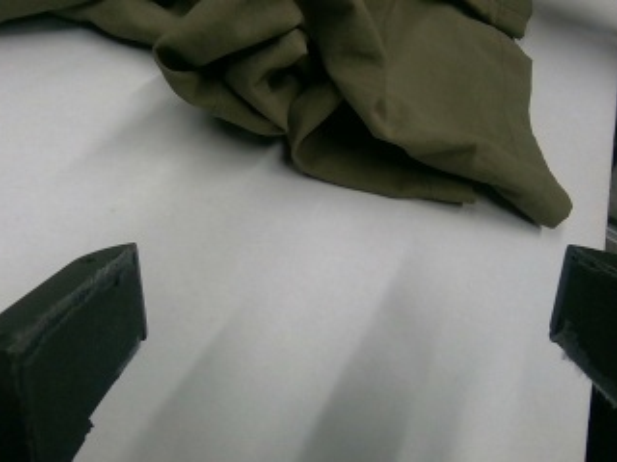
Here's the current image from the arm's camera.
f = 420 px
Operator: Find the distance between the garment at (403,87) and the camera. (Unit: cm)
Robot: About 21.4 centimetres
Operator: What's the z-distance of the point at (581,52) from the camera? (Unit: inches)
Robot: About 12.5 inches
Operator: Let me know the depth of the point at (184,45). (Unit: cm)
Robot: About 14.8 centimetres
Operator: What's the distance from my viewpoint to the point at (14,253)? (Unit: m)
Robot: About 0.132 metres
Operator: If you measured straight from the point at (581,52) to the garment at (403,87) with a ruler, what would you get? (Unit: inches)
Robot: About 7.9 inches
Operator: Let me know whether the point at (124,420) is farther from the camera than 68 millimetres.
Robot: Yes
